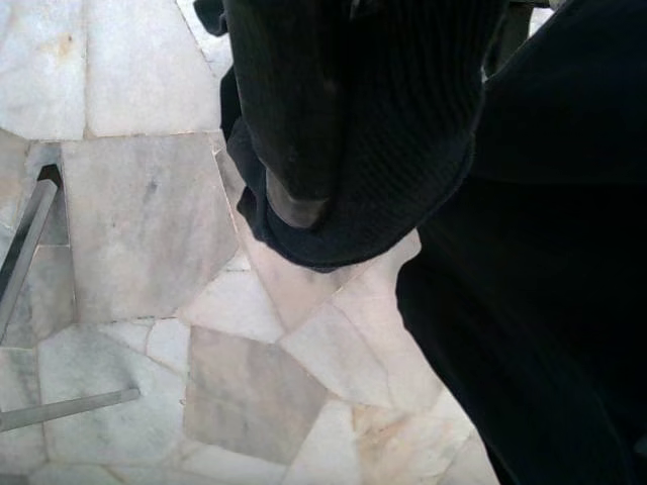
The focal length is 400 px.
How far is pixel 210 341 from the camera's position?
75.8 cm

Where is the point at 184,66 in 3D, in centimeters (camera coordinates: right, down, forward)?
(-20.8, -27.7, 60.5)

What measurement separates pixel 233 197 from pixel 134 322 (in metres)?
0.304

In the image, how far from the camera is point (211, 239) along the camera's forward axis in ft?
2.280

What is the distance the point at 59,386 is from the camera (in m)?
0.773

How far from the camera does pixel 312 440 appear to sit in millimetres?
844

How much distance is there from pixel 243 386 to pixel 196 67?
0.582 meters

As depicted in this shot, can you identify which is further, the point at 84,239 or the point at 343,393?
the point at 343,393

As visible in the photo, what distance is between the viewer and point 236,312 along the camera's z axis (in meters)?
0.742

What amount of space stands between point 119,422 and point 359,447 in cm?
49.8

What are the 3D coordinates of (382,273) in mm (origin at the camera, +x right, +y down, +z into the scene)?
(111, 45, 734)

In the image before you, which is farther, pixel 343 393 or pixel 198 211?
pixel 343 393

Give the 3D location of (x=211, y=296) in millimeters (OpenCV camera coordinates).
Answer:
(-199, 87, 729)

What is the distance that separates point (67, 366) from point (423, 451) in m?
0.744

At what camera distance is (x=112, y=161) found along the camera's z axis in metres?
0.642

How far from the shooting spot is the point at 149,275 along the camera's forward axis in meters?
0.711

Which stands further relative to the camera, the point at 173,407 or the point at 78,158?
the point at 173,407

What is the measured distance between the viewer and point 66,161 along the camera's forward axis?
25.10 inches

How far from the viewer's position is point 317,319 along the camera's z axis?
0.756 m

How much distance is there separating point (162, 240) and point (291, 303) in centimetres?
25.2

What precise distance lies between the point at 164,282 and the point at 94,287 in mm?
125
